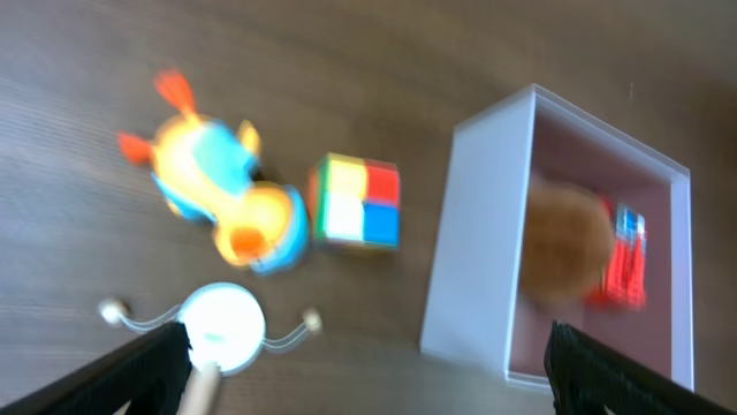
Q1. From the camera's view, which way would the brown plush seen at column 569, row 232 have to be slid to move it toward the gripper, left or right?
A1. left

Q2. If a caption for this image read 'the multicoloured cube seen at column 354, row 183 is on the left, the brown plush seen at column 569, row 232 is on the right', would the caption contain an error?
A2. no

